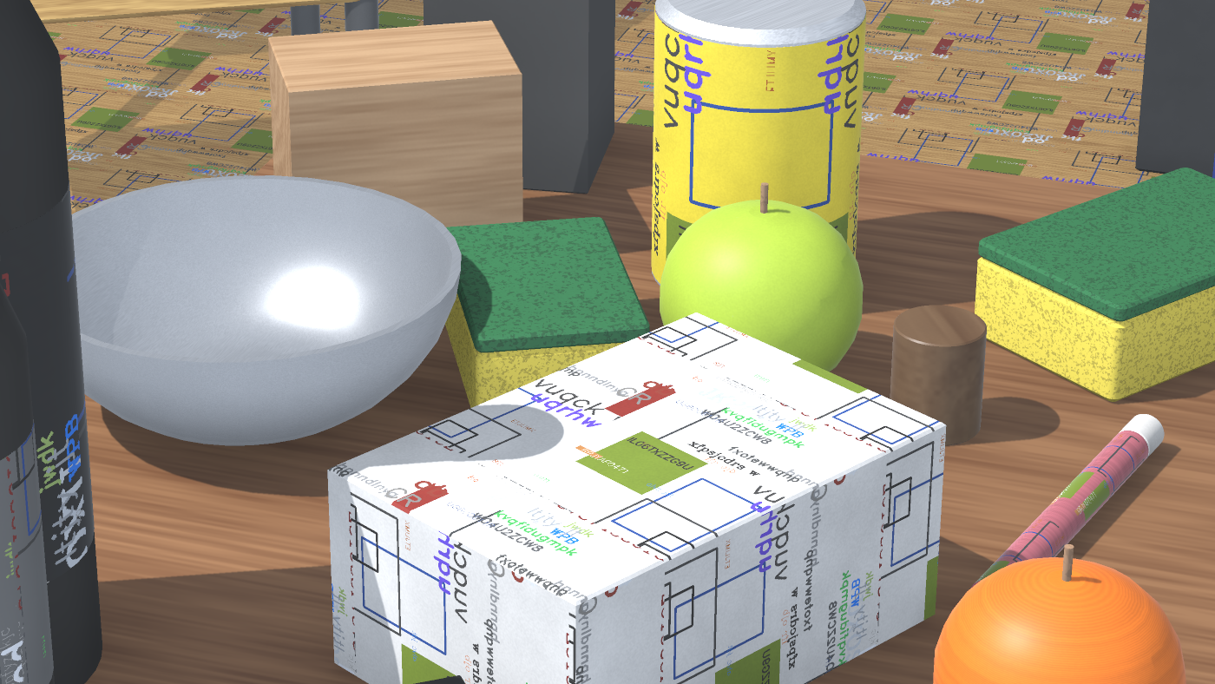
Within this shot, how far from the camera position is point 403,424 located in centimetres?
109.9

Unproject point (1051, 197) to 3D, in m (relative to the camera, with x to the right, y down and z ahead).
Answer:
(0.171, -0.056, 1.270)

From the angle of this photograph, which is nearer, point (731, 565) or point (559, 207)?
point (731, 565)

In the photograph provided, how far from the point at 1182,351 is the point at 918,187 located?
0.591 feet

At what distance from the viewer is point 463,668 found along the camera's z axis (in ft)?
3.005

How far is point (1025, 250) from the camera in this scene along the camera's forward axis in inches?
44.82

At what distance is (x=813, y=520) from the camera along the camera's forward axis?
3.055ft

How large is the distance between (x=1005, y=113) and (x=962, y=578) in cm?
265.8

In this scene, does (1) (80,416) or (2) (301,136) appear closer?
(1) (80,416)

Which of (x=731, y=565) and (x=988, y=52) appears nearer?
(x=731, y=565)

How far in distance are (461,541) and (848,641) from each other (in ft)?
0.433

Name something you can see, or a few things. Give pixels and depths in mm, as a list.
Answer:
- bowl (256, 301): 1153 mm

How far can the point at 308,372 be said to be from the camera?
1.035 metres

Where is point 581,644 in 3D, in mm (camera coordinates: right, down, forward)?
(-7, 80, 876)

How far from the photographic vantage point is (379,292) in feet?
3.741

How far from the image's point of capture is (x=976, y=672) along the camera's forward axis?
0.878 m

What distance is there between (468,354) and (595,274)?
0.178 ft

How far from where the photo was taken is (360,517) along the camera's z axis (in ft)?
3.052
